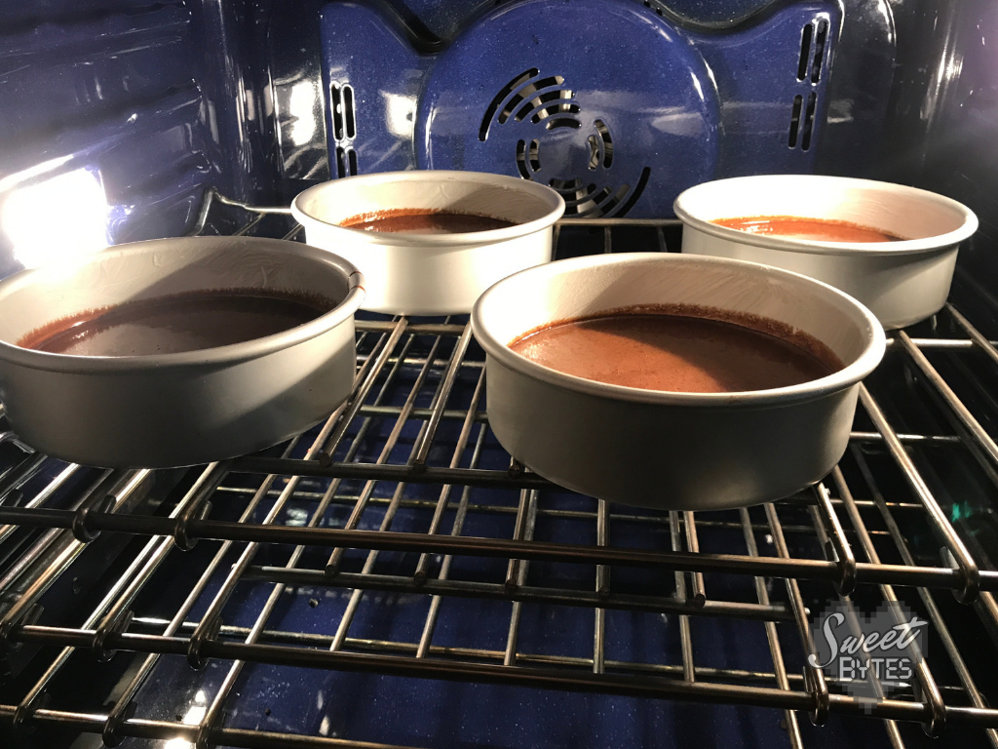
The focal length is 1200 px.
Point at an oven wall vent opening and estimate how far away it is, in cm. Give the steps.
Location: (562, 148)
Edge pixels: (504, 86), (626, 212)
Size in the image = sqrt((626 - 504)^2 + (212 - 86)^2) = 175 px
Real size ≈ 14.5 cm
Distance from the camera = focal length * real size / size in the image = 1200 * 14.5 / 175 = 99.4 cm
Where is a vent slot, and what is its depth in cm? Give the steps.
Location: (503, 98)
Edge pixels: (479, 138), (531, 68)
Size in the image = sqrt((531 - 479)^2 + (138 - 68)^2) = 87 px
Real size ≈ 7.2 cm
Distance from the camera = focal length * real size / size in the image = 1200 * 7.2 / 87 = 99.3 cm
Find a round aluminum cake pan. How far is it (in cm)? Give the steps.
Location: (660, 420)
Edge pixels: (486, 373), (855, 400)
Size in the image = sqrt((855 - 486)^2 + (400 - 373)^2) = 370 px
Real size ≈ 18.7 cm
Distance from the camera = focal length * real size / size in the image = 1200 * 18.7 / 370 = 60.6 cm
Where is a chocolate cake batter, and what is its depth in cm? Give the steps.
Location: (679, 349)
Edge pixels: (512, 343), (841, 365)
Size in the image = sqrt((841 - 512)^2 + (365 - 343)^2) = 330 px
Real size ≈ 20.2 cm
Distance from the camera = focal length * real size / size in the image = 1200 * 20.2 / 330 = 73.5 cm
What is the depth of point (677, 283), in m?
0.77
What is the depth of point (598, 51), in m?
0.96
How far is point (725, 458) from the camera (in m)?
0.59
